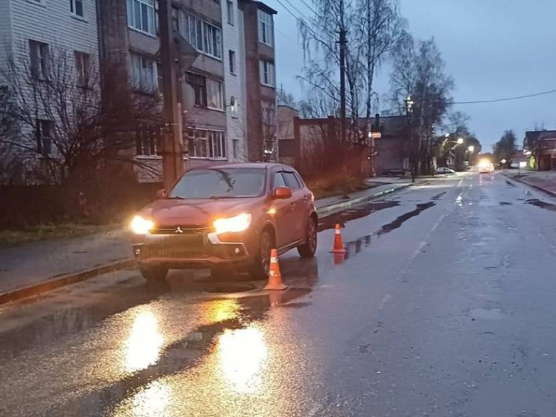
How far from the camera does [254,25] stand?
4540 centimetres

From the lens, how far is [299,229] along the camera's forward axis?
11.5 meters

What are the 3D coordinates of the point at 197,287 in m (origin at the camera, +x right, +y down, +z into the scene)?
(-1.17, 1.15, 9.30)

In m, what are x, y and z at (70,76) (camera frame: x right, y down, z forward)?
(-6.01, -3.82, 18.65)

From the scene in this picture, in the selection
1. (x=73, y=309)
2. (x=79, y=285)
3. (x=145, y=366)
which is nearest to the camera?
(x=145, y=366)

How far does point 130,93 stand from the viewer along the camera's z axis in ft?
60.8

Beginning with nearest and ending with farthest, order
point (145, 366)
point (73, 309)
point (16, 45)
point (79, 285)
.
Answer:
1. point (145, 366)
2. point (73, 309)
3. point (79, 285)
4. point (16, 45)

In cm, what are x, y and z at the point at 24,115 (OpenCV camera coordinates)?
(-692, -253, 1758)

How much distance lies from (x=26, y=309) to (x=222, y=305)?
102 inches

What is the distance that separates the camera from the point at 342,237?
15.5 meters

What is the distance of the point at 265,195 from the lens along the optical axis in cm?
1013

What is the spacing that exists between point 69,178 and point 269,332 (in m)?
12.7

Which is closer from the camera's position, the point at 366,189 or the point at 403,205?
the point at 403,205

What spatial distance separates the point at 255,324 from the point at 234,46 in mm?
37267

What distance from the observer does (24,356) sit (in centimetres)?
604

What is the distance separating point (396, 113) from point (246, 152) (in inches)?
1033

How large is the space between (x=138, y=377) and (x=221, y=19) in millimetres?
36274

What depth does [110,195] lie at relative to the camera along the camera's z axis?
18656mm

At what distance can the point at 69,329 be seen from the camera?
23.2 feet

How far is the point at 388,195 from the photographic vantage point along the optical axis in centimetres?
3580

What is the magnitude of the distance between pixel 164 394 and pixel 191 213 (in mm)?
4598

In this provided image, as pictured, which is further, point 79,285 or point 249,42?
point 249,42

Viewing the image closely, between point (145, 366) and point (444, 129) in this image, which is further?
point (444, 129)
